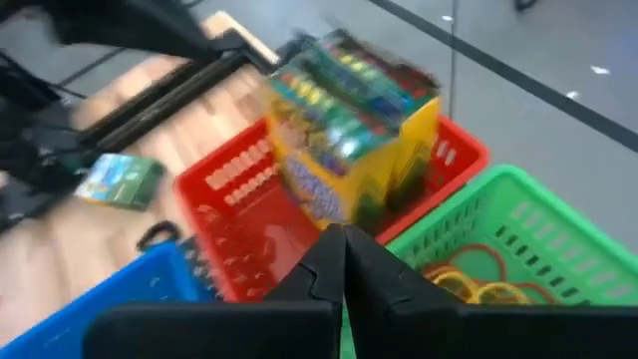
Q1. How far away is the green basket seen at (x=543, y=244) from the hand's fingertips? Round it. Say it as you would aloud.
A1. Twelve centimetres

